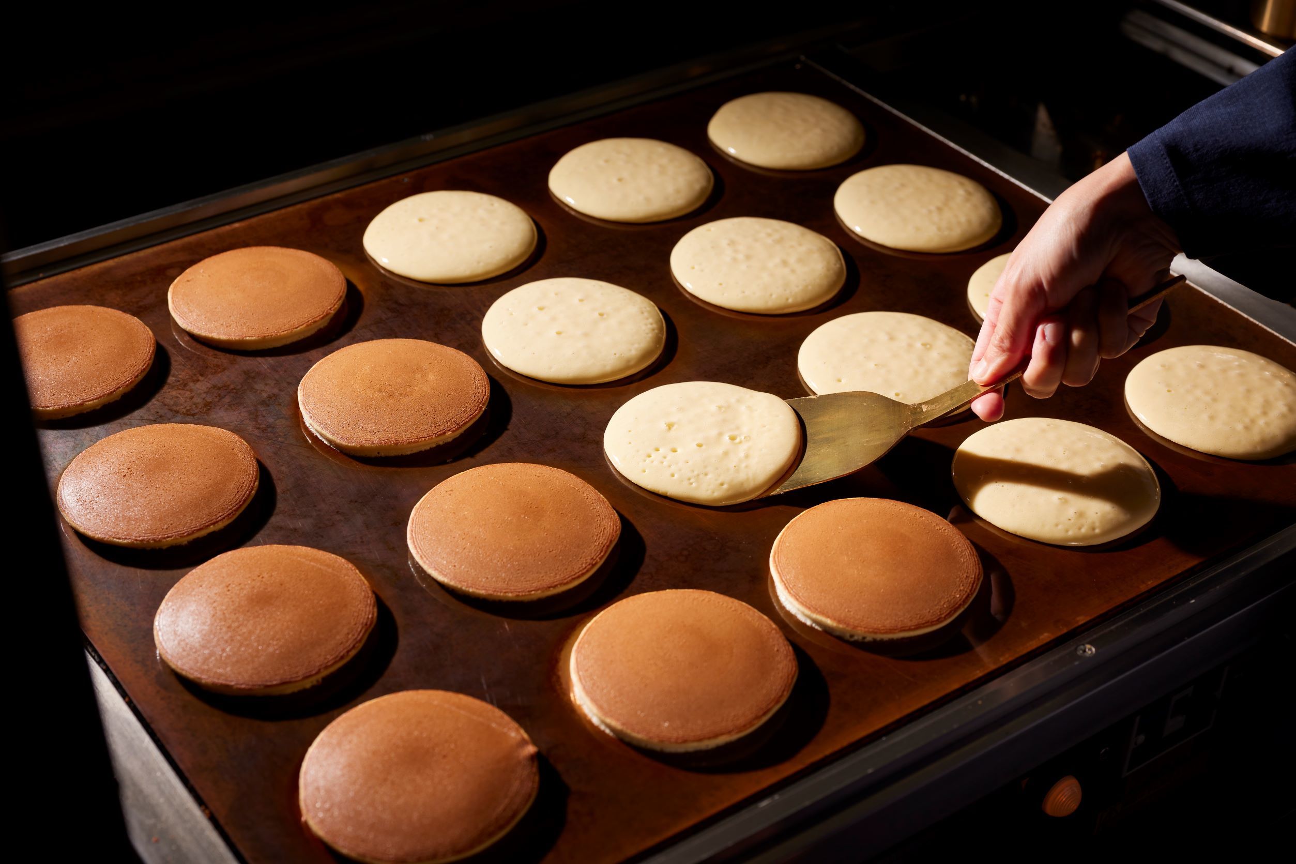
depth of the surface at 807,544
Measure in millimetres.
675 millimetres
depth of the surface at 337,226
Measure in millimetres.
856 millimetres
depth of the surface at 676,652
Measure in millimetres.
628 millimetres
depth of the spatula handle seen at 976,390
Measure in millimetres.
712 millimetres
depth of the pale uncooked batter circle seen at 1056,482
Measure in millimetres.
712 millimetres
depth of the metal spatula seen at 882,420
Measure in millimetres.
729 millimetres
